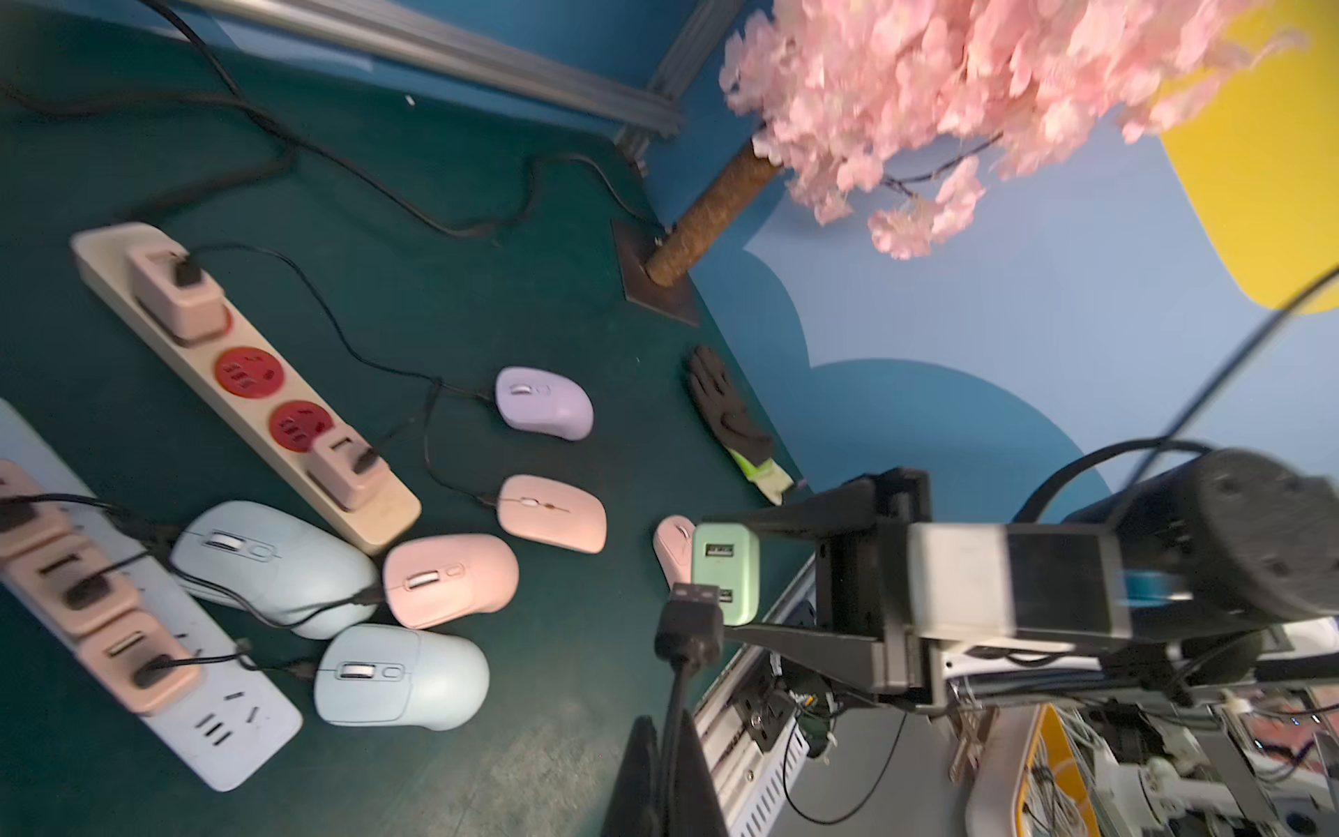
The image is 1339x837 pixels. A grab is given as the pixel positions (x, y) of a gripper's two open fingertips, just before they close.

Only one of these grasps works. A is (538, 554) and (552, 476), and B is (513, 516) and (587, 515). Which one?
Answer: A

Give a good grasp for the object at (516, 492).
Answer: [[547, 558], [557, 476]]

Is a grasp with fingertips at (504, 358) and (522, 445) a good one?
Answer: Yes

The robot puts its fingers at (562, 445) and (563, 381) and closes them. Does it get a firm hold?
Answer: Yes

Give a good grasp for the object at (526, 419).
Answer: [[532, 363], [537, 448]]

